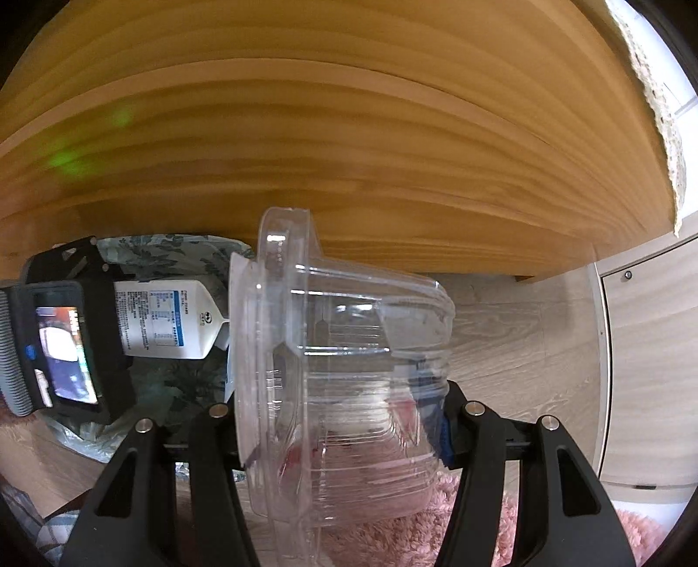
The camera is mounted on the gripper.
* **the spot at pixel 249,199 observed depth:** 14 cm
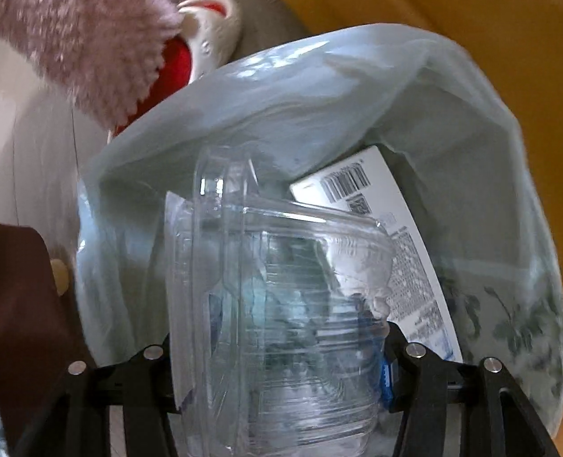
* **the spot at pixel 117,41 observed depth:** 13 cm
